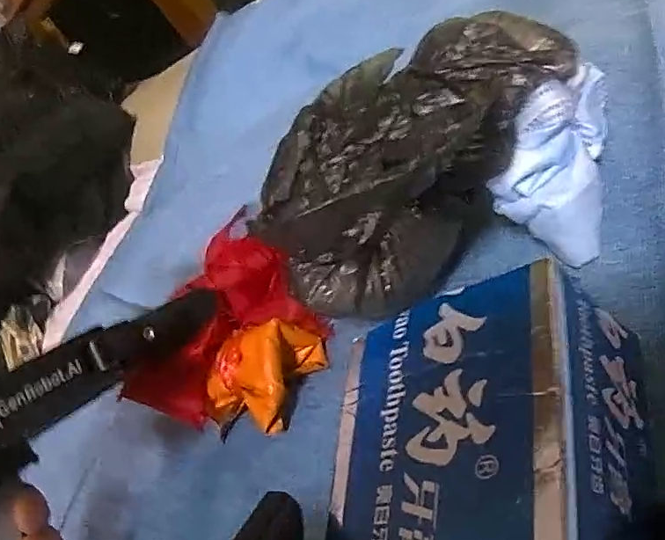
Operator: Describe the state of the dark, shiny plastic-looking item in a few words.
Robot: Crumpled and wrinkled
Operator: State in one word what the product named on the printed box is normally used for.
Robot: Brushing
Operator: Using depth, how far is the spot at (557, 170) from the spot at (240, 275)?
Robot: roughly 5.2 inches
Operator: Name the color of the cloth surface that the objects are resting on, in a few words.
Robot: Light blue
